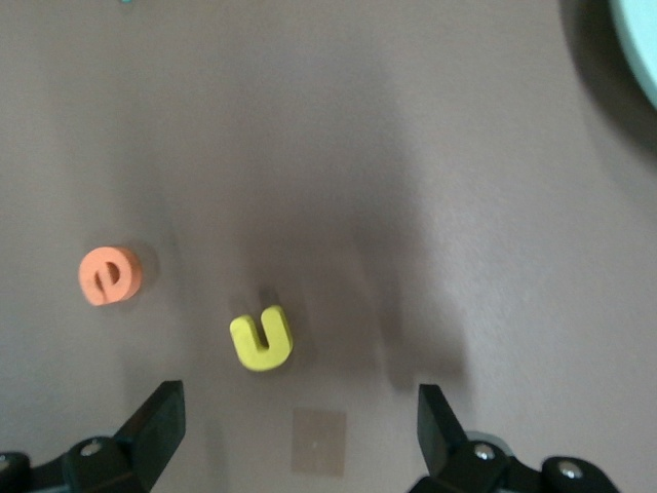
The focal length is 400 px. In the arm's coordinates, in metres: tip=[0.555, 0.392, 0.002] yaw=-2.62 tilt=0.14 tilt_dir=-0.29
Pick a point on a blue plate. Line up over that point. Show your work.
Blue plate: at (632, 25)
Where the gripper would land: (308, 383)
Error right in the image ≈ 0.123 m
Error up in the image ≈ 0.138 m
Image right, in the arm's axes = (cos(yaw), sin(yaw)) = (cos(-2.62), sin(-2.62)) = (-0.867, -0.498)
Image up, in the arm's axes = (-sin(yaw), cos(yaw)) = (0.498, -0.867)
Move = error right · image right + error up · image up = 0.123 · (-0.867, -0.498) + 0.138 · (0.498, -0.867) = (-0.038, -0.181) m
Target = tip + move = (0.555, 0.392) + (-0.038, -0.181) = (0.517, 0.211) m
Length of the move = √((-0.038)² + (-0.181)²) = 0.185 m
Lined up already (within 0.02 m)? 0.185 ≥ 0.02, so no
